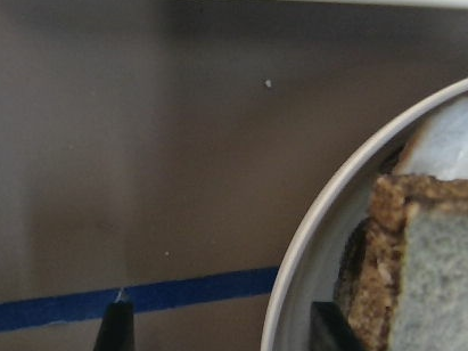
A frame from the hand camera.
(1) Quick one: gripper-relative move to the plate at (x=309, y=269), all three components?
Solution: Right: 0.029 meters, up: 0.015 meters, forward: 0.013 meters.
